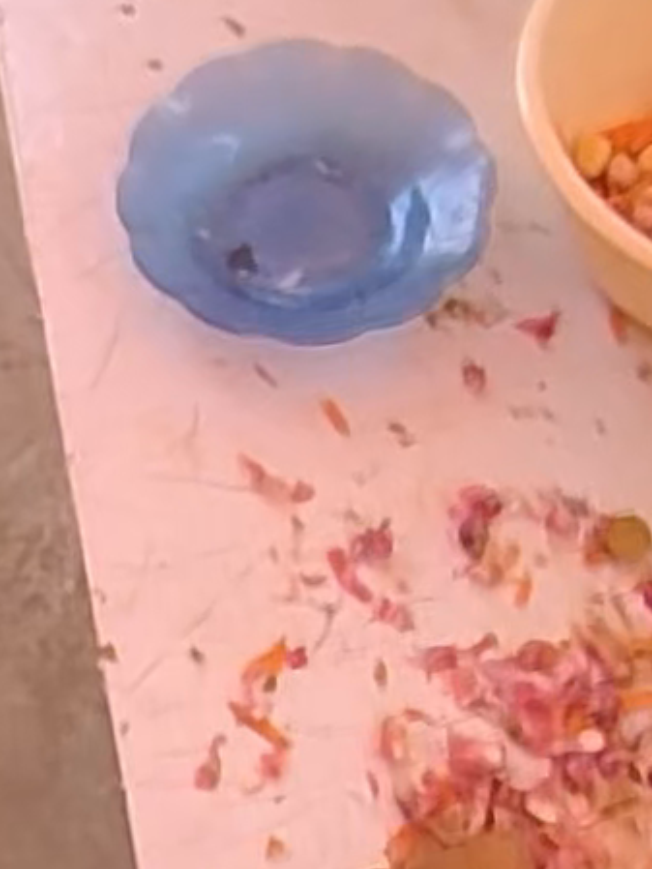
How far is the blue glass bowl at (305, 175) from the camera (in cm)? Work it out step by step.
Opposite edges: (115, 191), (495, 191)
Real size: about 19.3 cm
Apparent size = 495 - 115 = 380 px
Focal length: about 1410 px
Depth = focal length * real size / apparent size = 1410 * 19.3 / 380 = 71.6 cm
